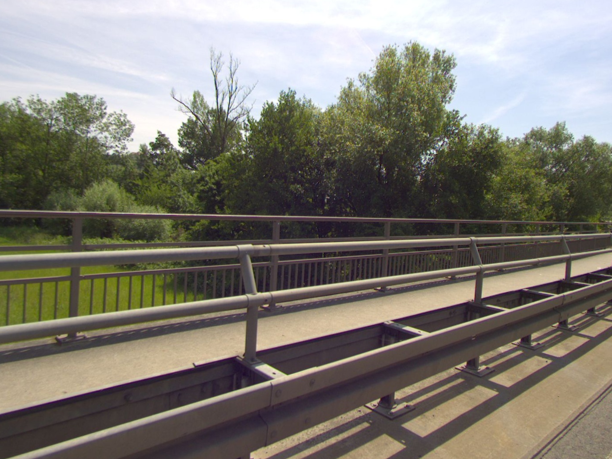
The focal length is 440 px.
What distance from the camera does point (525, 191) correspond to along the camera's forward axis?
25459mm

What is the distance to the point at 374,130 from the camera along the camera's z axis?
2212cm

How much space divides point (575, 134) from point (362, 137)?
42.1 metres

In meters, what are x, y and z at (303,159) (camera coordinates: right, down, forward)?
(-0.16, -4.34, 28.19)

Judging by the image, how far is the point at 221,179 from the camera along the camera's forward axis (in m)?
31.3

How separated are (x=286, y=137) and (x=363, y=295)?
9993 millimetres

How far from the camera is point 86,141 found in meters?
55.9

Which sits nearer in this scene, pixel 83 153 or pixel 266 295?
pixel 266 295

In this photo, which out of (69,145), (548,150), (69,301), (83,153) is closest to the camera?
(69,301)

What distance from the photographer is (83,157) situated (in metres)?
56.6

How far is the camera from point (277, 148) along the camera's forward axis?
24.3 m

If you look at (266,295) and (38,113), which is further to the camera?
(38,113)

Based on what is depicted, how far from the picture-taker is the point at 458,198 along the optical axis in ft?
72.4

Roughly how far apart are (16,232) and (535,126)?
6381 cm

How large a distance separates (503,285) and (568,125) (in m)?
55.8

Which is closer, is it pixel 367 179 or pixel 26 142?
pixel 367 179

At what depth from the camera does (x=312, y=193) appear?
82.9 feet

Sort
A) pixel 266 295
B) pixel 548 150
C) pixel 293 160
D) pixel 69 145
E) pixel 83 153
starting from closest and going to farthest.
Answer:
1. pixel 266 295
2. pixel 293 160
3. pixel 548 150
4. pixel 83 153
5. pixel 69 145

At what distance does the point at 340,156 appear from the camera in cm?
2394

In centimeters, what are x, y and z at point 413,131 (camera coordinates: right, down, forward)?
(614, -538, 2538)

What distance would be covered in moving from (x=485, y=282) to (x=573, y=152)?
52.1 meters

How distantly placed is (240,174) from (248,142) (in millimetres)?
1933

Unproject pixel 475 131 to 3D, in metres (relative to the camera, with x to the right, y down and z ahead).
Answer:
(9.30, -5.21, 24.50)
